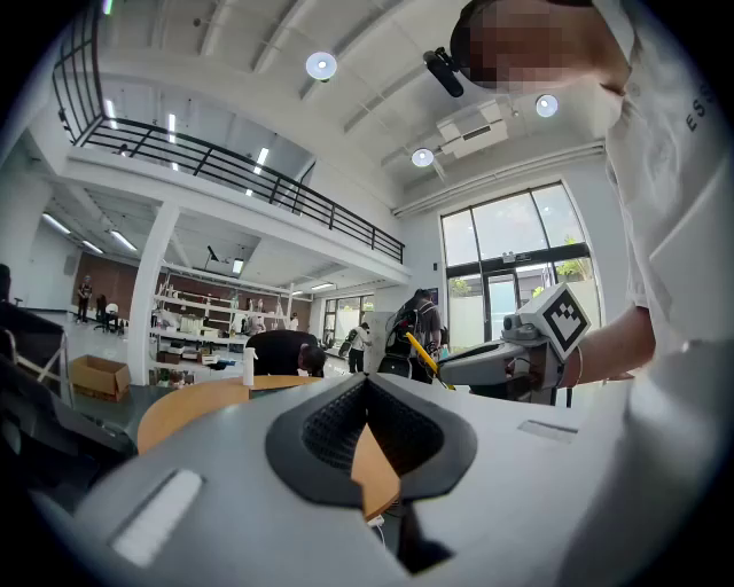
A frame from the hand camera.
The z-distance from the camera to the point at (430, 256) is 182 in.
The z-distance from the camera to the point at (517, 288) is 127 in.
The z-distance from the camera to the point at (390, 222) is 203 in.
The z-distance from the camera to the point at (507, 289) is 133 in.
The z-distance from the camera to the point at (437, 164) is 147 in.
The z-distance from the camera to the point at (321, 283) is 223 in.
